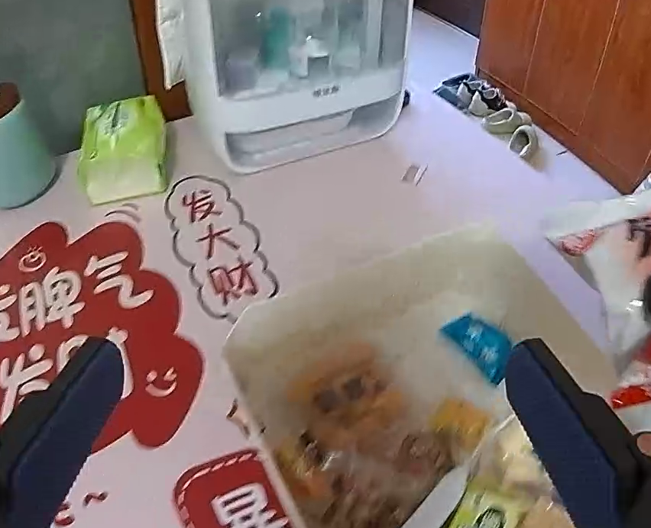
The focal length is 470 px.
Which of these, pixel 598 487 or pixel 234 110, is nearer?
pixel 598 487

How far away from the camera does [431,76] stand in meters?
2.215

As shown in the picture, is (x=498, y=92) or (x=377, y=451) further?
(x=498, y=92)

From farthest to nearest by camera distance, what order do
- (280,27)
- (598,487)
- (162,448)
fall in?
(280,27), (162,448), (598,487)

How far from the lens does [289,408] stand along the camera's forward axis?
12.73 inches

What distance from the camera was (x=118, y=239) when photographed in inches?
18.72

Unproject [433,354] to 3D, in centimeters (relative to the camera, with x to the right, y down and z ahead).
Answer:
(9.3, 7.9, 39.5)

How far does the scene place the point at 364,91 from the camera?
51.0 cm

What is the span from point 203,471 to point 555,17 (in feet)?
6.588

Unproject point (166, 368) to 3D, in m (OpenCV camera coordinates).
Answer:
(-0.135, 0.092, 0.382)

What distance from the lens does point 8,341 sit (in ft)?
1.252

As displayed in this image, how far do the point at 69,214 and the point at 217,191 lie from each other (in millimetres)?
183

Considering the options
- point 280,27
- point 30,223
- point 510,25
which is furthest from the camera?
point 510,25

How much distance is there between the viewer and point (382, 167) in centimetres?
56.4

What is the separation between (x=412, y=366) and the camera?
388 millimetres

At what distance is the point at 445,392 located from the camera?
37.2 centimetres

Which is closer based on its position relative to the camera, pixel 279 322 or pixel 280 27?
pixel 279 322

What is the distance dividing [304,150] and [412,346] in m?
0.285

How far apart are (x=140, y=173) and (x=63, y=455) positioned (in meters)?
0.468

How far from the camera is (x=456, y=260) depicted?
40.5cm

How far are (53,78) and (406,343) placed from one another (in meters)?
0.560

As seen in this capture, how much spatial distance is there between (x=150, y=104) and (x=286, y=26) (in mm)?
211

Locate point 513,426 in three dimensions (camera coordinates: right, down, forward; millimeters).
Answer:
(139, 124, 318)
